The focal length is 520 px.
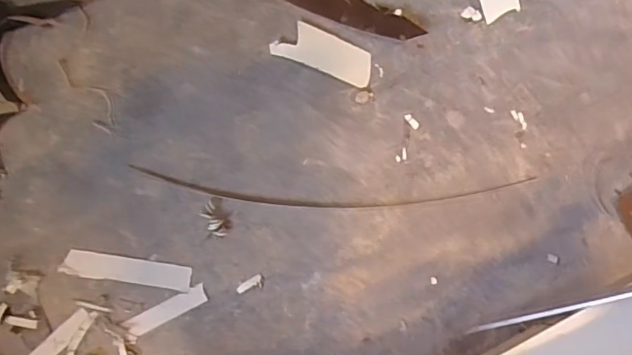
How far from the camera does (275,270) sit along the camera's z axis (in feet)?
1.744

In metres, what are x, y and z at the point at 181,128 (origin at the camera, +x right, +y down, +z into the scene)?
(-0.139, -0.051, 0.546)

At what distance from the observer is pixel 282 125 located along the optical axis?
0.556m

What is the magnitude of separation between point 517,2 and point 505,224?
0.822 feet

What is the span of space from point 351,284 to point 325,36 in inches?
10.46

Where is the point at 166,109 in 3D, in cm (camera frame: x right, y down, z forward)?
(-15.5, -7.0, 54.6)

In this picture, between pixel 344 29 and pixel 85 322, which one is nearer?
pixel 85 322

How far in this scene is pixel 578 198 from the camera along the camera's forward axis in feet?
1.815

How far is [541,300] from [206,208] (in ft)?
1.198

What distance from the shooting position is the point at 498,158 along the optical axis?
55.6 centimetres

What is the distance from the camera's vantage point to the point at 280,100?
558 millimetres

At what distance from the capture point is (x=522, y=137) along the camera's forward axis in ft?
1.842

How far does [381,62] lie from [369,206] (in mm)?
157

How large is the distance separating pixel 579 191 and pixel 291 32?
358 millimetres

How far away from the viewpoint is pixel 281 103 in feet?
1.829

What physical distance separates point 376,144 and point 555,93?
8.40 inches

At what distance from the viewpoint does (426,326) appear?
1.727 ft

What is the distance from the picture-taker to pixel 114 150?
0.535 m

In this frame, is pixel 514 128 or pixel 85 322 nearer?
pixel 85 322

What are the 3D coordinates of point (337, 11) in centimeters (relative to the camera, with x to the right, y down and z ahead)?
(2.4, -18.0, 57.0)
